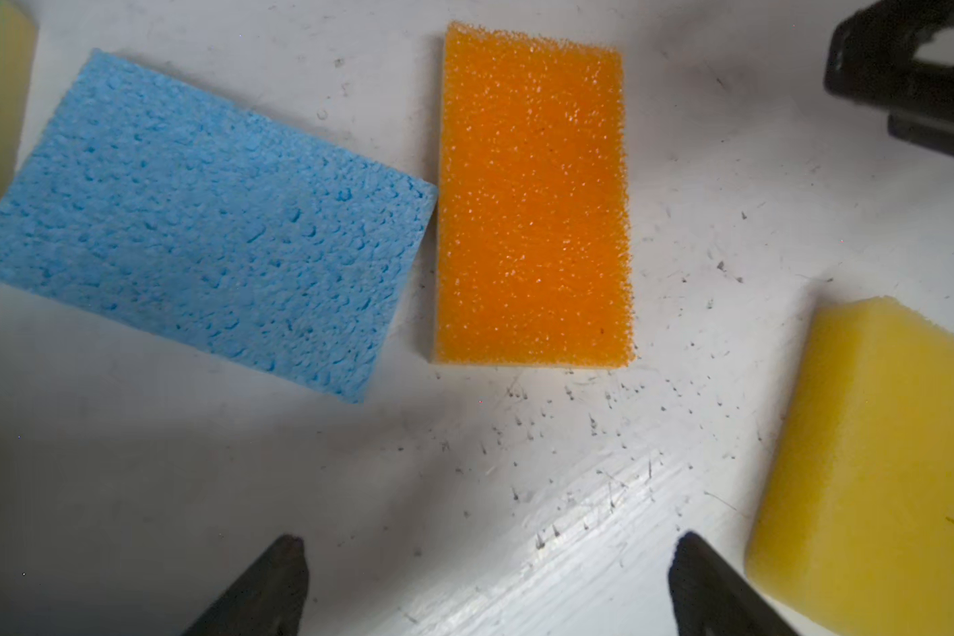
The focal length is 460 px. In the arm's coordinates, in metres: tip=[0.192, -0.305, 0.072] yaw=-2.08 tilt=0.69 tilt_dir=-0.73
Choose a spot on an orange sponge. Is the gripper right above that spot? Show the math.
Orange sponge: at (532, 195)
Going straight down, the gripper lands at: (446, 492)
Offset right in the image: about 0.028 m
Offset up in the image: about 0.097 m
Image right, in the arm's axes = (cos(yaw), sin(yaw)) = (cos(-2.08), sin(-2.08)) = (-0.487, -0.873)
Image up, in the arm's axes = (-sin(yaw), cos(yaw)) = (0.873, -0.487)
Move = offset right * image right + offset up * image up = 0.028 * (-0.487, -0.873) + 0.097 * (0.873, -0.487) = (0.071, -0.072) m
New position = tip + move = (0.192, -0.305) + (0.071, -0.072) = (0.263, -0.377) m
Length of the move = sqrt(0.071^2 + (-0.072)^2) = 0.101 m
Lined up (within 0.02 m)? 0.101 >= 0.02, so no
